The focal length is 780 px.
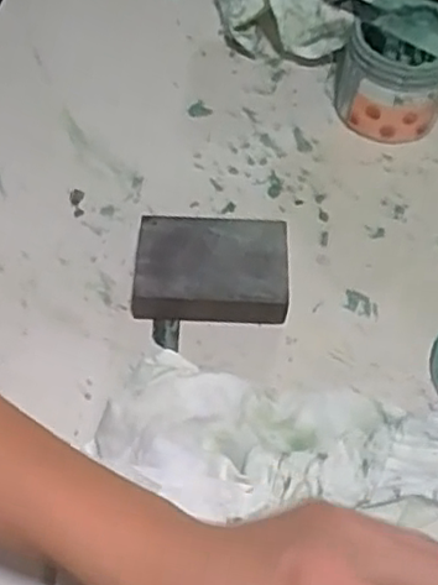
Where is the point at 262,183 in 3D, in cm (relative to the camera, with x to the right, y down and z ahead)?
(3.2, -8.0, 58.4)

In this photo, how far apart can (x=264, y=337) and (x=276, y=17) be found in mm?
276

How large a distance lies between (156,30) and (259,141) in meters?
0.153

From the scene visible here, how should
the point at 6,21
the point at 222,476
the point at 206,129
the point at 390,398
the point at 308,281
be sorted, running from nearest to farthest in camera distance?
the point at 222,476
the point at 390,398
the point at 308,281
the point at 206,129
the point at 6,21

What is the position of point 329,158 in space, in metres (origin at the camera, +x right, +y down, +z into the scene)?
(0.084, -0.101, 0.600)

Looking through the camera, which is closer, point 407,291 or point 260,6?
point 407,291

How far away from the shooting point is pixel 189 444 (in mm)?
421

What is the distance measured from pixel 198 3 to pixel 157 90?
4.58 inches

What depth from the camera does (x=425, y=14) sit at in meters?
0.593

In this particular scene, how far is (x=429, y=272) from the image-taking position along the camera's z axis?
1.780 ft

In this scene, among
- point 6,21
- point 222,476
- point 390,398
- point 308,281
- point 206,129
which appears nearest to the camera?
point 222,476

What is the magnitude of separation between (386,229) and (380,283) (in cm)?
5.0

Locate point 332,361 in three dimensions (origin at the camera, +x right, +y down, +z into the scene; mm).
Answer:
(72, 45, 502)

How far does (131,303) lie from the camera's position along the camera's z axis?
1.650 ft

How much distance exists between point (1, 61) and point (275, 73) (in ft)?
0.752

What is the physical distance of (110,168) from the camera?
58.8 centimetres

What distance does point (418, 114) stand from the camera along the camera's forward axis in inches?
22.96

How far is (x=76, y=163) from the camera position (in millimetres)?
588

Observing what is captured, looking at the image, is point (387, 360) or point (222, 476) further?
point (387, 360)

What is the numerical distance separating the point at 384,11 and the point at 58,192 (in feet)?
0.909

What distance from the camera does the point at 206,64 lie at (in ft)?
2.129

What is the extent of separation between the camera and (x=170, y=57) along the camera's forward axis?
2.158 ft

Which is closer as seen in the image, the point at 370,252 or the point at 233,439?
the point at 233,439
